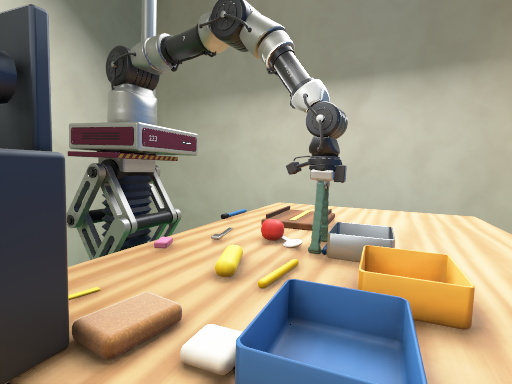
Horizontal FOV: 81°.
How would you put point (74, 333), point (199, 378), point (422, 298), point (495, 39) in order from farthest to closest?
1. point (495, 39)
2. point (422, 298)
3. point (74, 333)
4. point (199, 378)

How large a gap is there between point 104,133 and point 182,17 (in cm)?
288.7

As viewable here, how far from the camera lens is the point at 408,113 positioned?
2.421 metres

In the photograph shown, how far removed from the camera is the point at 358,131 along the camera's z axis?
2.575 meters

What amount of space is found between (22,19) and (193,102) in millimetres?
3091

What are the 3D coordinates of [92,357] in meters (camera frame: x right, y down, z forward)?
(-0.144, 0.146, 0.264)

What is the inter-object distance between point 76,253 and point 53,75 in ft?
4.981

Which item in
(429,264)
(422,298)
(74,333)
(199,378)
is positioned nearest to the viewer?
(199,378)

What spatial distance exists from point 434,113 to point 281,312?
2.578 metres

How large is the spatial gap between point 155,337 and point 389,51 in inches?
109.33

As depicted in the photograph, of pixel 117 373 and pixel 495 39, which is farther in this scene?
pixel 495 39

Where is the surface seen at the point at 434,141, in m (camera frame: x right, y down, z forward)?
(1.413, -0.400, 2.364)

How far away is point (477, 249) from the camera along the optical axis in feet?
2.224

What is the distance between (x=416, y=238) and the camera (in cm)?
77.3

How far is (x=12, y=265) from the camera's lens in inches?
8.89

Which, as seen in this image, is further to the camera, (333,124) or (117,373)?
(333,124)

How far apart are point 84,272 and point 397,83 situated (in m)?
2.632

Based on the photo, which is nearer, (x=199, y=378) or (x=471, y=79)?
(x=199, y=378)

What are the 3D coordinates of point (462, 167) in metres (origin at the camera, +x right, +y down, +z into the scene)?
(1.593, -0.189, 2.304)

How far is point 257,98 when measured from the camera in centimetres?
290.9

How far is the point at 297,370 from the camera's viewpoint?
187mm

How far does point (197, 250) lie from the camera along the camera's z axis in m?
0.608

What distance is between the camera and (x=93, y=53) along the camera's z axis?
272.9 centimetres
